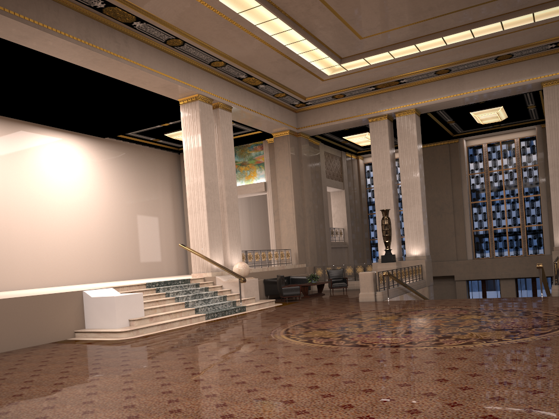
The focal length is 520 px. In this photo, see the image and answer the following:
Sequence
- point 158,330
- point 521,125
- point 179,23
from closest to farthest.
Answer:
point 158,330 → point 179,23 → point 521,125

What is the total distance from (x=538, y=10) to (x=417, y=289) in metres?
8.63

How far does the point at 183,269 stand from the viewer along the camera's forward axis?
22.9 metres

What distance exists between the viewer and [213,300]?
1363 centimetres

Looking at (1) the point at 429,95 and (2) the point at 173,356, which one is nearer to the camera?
(2) the point at 173,356

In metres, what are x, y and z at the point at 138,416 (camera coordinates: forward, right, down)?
(4.45, -1.24, 1.83)

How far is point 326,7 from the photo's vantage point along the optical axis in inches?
531

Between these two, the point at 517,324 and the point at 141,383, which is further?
the point at 517,324

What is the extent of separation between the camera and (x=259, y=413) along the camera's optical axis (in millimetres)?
4309

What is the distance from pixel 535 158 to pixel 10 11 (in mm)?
21426

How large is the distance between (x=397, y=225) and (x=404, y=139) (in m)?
3.12

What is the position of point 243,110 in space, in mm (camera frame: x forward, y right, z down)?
(17790, -1188, -3258)

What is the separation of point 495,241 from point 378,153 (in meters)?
8.68

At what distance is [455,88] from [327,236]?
8047 mm

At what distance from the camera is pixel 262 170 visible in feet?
72.9

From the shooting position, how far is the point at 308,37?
1494 cm

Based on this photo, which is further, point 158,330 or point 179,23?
point 179,23

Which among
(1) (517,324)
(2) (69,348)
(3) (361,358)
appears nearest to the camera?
(3) (361,358)

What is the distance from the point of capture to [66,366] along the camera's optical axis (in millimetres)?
7260

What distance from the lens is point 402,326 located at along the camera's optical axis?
894 centimetres

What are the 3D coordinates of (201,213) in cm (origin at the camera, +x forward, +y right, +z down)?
(1556, -231, 12)

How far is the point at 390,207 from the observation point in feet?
63.7

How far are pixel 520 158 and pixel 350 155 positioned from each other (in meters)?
7.74
